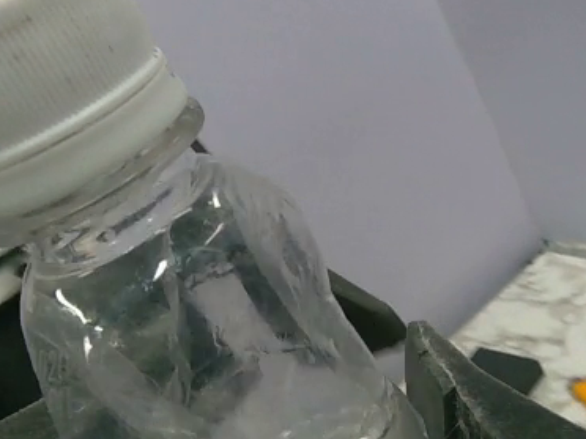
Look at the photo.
Prompt: What is the depth value of the surface at (481, 117)?
(A) 153.4 cm
(B) 242.9 cm
(C) 61.2 cm
(D) 96.9 cm
Response: D

Prompt: How far back from the lens is the surface at (63, 112)?
(A) 24.8 cm
(B) 47.7 cm
(C) 12.9 cm
(D) 6.7 cm
Response: D

Prompt: is the surface at (87, 186) further away than 3 cm from cam
(A) No
(B) Yes
Response: B

Prompt: Need depth of the surface at (501, 172) from the camera.
(A) 99.9 cm
(B) 57.3 cm
(C) 303.5 cm
(D) 174.1 cm
Response: A

